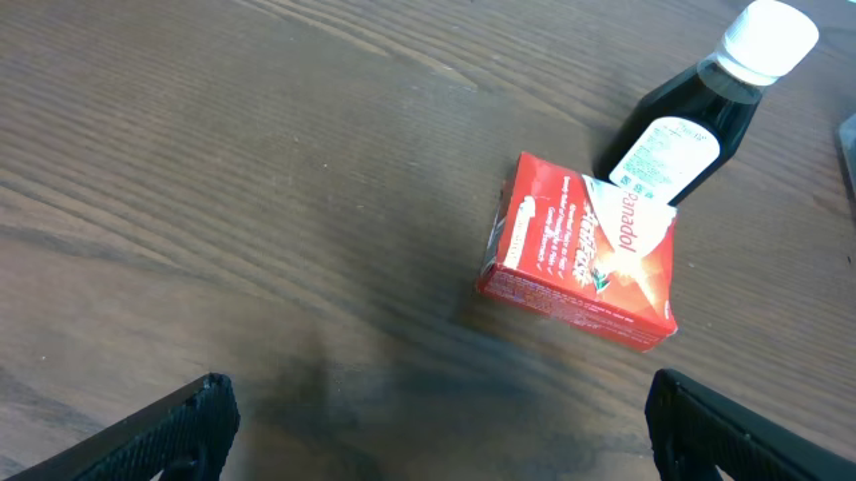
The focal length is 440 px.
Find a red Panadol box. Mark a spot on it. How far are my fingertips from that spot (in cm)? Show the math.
Where the fingertips would meet: pixel (426, 394), depth ≈ 9.5 cm
Red Panadol box: pixel (578, 262), depth ≈ 19.4 cm
Forward = object depth - fingertip depth = 19.4 - 9.5 = 9.9 cm
Right of the fingertips ≈ 6.7 cm
Down from the fingertips ≈ -2.4 cm
Distance = √(forward² + right² + down²) = √(9.9² + 6.7² + (-2.4)²) = 12.2 cm
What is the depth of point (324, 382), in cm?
18.0
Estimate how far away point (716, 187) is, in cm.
28.2
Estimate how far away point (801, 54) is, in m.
0.175
